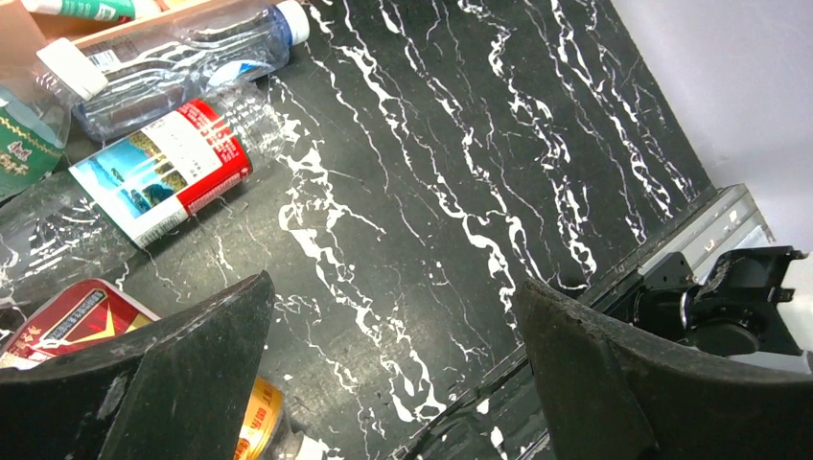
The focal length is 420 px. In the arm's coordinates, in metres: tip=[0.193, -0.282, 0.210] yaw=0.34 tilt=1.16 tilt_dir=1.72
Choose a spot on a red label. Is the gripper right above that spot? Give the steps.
Red label: at (204, 191)
Spot straight below the gripper: (297, 314)
Gap right in the picture ≈ -0.073 m
Gap up in the picture ≈ 0.076 m
Picture right, in the arm's axes = (cos(yaw), sin(yaw)) = (cos(0.34), sin(0.34)) = (0.943, 0.333)
Picture up, in the arm's axes = (-sin(yaw), cos(yaw)) = (-0.333, 0.943)
Move = gap right × picture right + gap up × picture up = -0.073 × (0.943, 0.333) + 0.076 × (-0.333, 0.943) = (-0.094, 0.047) m
New position = tip + move = (0.193, -0.282) + (-0.094, 0.047) = (0.099, -0.235) m
Distance to move = √((-0.094)² + 0.047²) = 0.105 m
Lined up (within 0.02 m)? 0.105 ≥ 0.02, so no
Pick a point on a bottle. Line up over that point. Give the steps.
Bottle: at (94, 213)
Spot straight below the gripper: (297, 314)
Gap right in the picture ≈ -0.133 m
Gap up in the picture ≈ 0.056 m
Picture right, in the arm's axes = (cos(yaw), sin(yaw)) = (cos(0.34), sin(0.34)) = (0.943, 0.333)
Picture up, in the arm's axes = (-sin(yaw), cos(yaw)) = (-0.333, 0.943)
Move = gap right × picture right + gap up × picture up = -0.133 × (0.943, 0.333) + 0.056 × (-0.333, 0.943) = (-0.144, 0.009) m
New position = tip + move = (0.193, -0.282) + (-0.144, 0.009) = (0.049, -0.273) m
Distance to move = √((-0.144)² + 0.009²) = 0.144 m
Lined up to begin with (within 0.02 m)? 0.144 ≥ 0.02, so no
